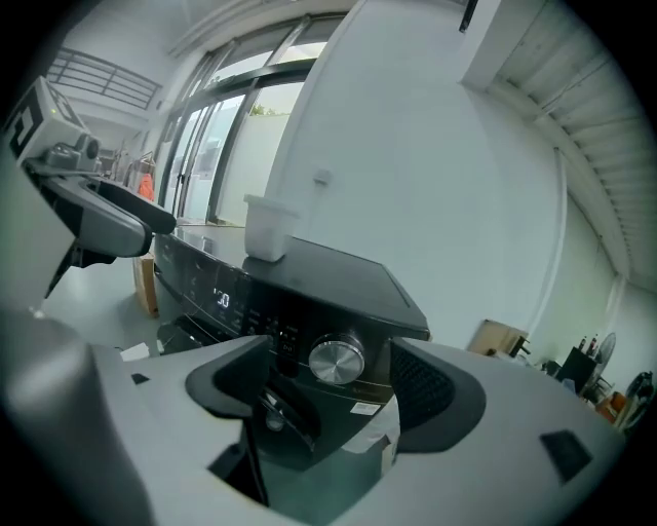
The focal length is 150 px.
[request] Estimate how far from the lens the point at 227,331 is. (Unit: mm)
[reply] 199 mm.
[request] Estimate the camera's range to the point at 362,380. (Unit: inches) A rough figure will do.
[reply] 7 in.
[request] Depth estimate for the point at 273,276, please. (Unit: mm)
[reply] 199 mm.
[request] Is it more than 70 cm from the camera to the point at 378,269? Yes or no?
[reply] No.
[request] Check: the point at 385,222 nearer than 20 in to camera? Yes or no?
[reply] No.
